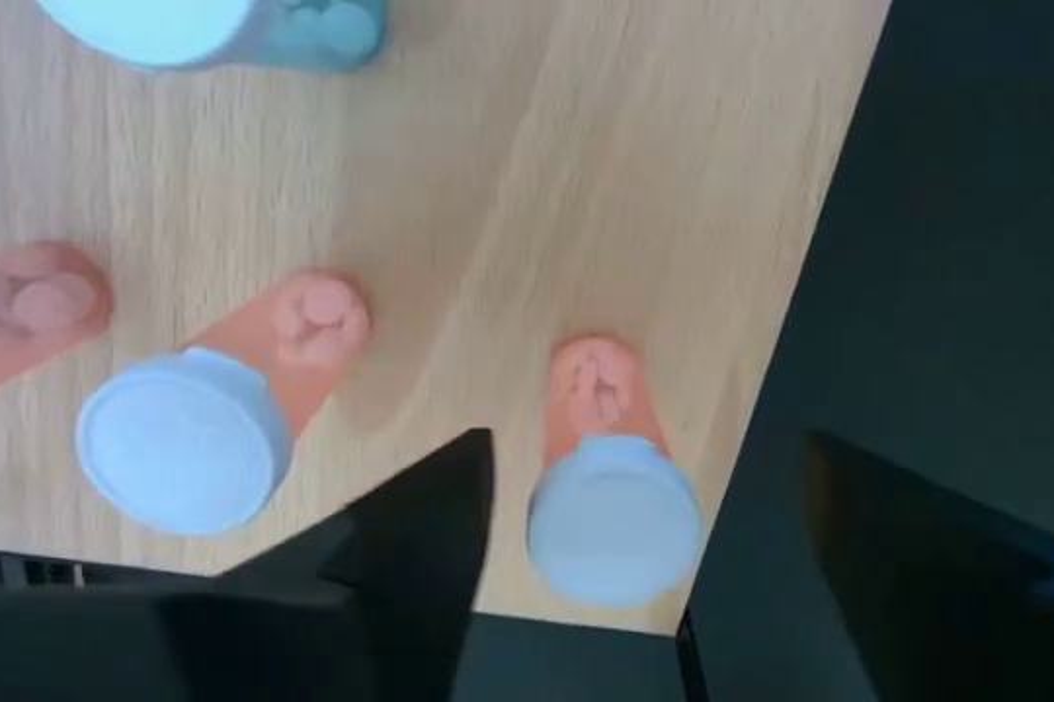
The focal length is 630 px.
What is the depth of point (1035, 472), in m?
0.21
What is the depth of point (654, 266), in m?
0.14
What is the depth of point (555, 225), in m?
0.13
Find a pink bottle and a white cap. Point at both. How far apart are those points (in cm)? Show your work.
Pink bottle: pixel (613, 509), depth ≈ 9.0 cm
White cap: pixel (180, 435), depth ≈ 8.2 cm
Difference across the image ≈ 5.8 cm
Depth difference = 9.0 - 8.2 = 0.8 cm
Straight-line distance = √(difference across the image² + depth difference²) = √(5.8² + 0.8²) = 5.9 cm
